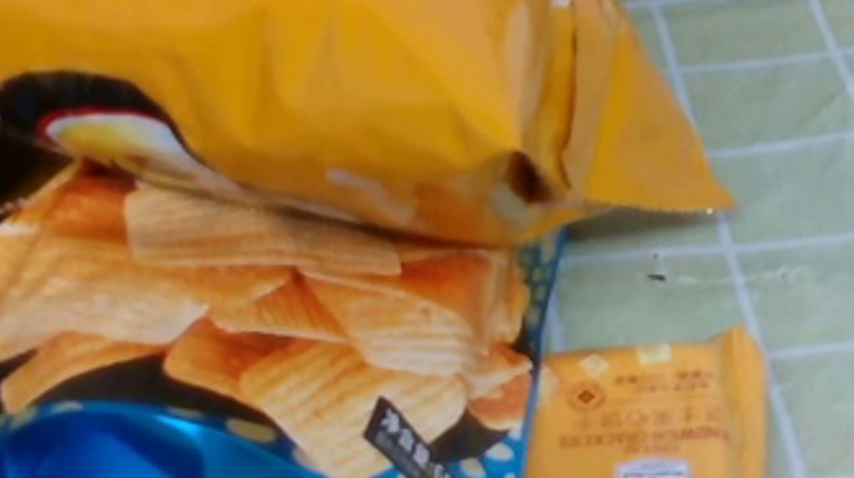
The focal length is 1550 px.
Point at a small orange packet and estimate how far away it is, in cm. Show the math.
Pixel: (649, 435)
Endpoints: (528, 454), (765, 460)
Size in the image = sqrt((765 - 528)^2 + (460 - 454)^2) = 237 px
True size: about 4.9 cm
Distance from the camera = focal length * true size / size in the image = 1550 * 4.9 / 237 = 32.0 cm
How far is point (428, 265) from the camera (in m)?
0.320
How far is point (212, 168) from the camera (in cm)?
27.8
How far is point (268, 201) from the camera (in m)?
0.300
